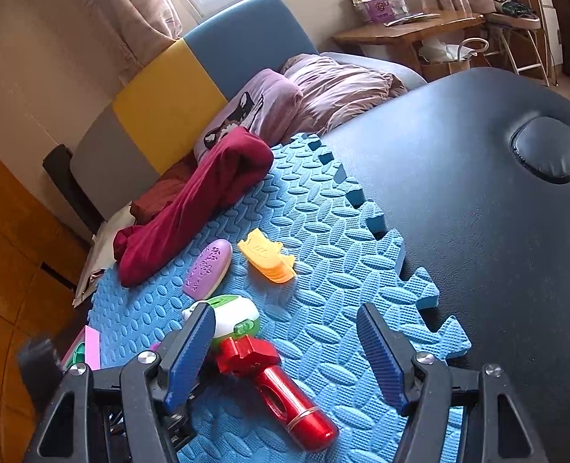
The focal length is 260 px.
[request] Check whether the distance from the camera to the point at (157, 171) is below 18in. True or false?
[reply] False.
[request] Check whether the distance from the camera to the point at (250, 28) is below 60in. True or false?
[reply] True.
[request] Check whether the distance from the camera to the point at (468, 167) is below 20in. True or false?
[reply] True.
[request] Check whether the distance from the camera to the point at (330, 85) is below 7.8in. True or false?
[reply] False.
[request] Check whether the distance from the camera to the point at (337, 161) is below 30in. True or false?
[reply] True.
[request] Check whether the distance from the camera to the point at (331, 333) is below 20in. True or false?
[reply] True.
